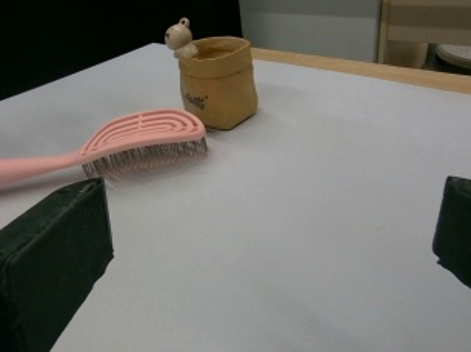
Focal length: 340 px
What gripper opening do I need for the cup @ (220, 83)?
That'd be about 7.7 cm.
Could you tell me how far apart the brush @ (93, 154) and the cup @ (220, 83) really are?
They're about 13.3 cm apart.
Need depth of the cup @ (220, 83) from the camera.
The camera is 32.1 cm from the cup @ (220, 83).
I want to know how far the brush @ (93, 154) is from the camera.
About 29.1 cm.
